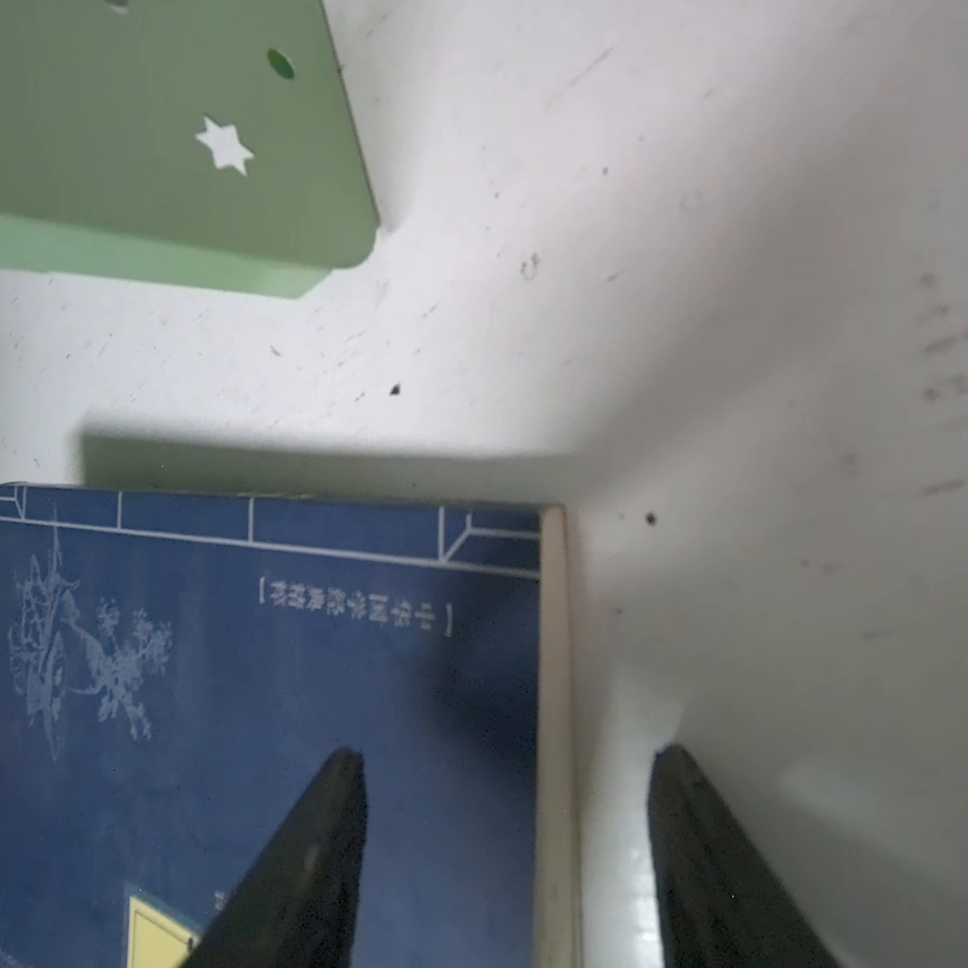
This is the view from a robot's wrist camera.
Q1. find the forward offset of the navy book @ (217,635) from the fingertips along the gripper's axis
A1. I'd say 4.0 cm.

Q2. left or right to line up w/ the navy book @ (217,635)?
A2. I'd say left.

